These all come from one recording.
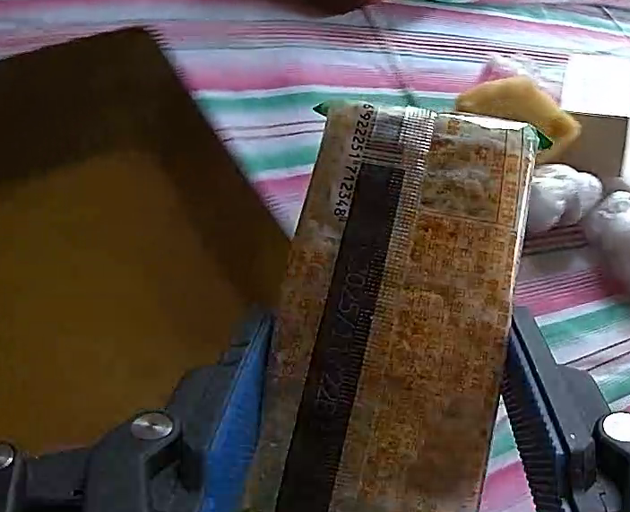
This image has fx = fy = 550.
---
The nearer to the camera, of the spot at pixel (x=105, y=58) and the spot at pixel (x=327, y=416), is the spot at pixel (x=327, y=416).
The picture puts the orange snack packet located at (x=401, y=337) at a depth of 10.9 cm.
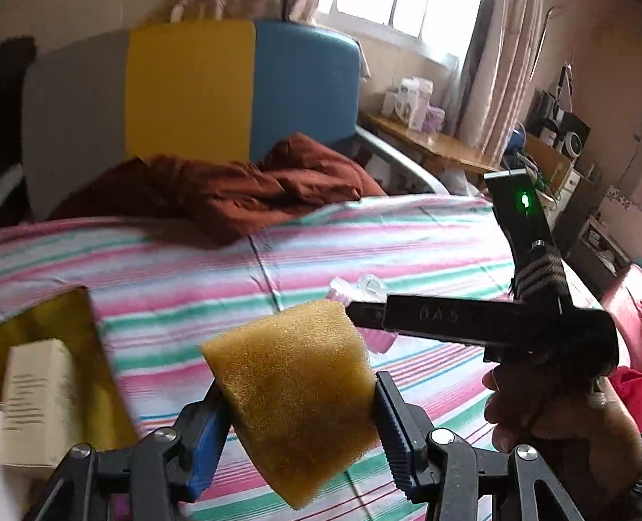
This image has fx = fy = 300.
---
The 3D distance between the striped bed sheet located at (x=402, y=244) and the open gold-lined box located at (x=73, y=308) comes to 42.3 cm.
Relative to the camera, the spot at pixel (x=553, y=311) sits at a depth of 10.3 cm.
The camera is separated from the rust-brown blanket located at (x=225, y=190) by 35.5 cm.
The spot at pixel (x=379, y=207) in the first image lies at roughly 11.7 cm from the camera.
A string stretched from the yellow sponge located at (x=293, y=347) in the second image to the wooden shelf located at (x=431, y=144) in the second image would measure 114.8 cm.
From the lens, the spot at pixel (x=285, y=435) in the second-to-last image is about 10.8 cm away.
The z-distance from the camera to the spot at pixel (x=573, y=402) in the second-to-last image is 8.4 cm.
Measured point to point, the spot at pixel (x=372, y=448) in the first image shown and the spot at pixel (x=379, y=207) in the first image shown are 5.0 cm apart.
